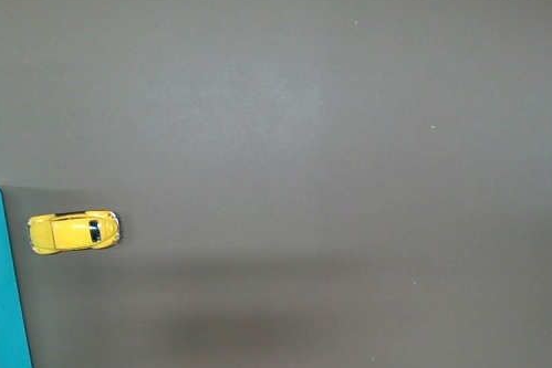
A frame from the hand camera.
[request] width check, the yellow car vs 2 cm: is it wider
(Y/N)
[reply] Y.
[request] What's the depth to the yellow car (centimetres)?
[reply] 50.3
